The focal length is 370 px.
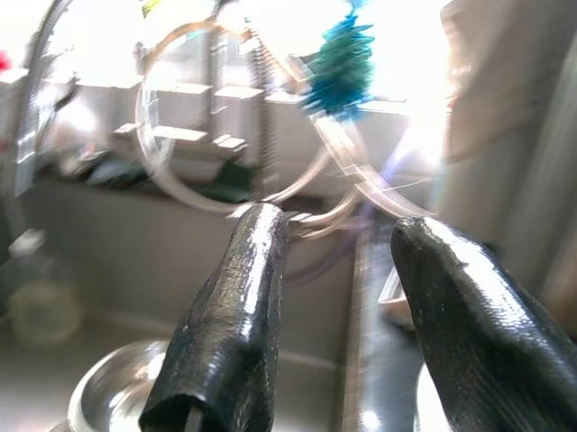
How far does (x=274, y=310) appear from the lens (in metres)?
0.066

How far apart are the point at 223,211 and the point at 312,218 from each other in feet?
0.481

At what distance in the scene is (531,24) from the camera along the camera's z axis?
0.870 ft

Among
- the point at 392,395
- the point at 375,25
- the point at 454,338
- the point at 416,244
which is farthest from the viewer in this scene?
the point at 375,25

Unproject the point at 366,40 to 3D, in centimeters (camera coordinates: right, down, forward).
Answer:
(5.9, -13.7, 28.6)

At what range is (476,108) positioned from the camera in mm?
296

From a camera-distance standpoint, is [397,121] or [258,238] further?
[397,121]

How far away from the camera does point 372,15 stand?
28.8 centimetres

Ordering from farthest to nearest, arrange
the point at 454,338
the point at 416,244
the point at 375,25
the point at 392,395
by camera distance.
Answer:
1. the point at 375,25
2. the point at 392,395
3. the point at 416,244
4. the point at 454,338

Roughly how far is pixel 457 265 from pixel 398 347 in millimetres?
187

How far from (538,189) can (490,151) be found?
0.082m

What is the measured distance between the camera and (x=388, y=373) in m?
0.214

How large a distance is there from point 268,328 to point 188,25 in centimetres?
45.1

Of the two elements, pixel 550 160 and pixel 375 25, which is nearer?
pixel 550 160

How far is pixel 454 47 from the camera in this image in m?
0.334

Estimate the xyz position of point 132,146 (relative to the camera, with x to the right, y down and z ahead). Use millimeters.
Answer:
(-218, -93, 501)

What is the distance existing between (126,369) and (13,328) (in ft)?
0.760

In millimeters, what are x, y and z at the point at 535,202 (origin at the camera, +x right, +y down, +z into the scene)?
(157, -7, 235)

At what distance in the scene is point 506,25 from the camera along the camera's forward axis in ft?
0.896

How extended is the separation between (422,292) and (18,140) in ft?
1.168

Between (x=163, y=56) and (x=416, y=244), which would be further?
(x=163, y=56)

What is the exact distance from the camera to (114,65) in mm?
532

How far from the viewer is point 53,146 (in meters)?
0.534
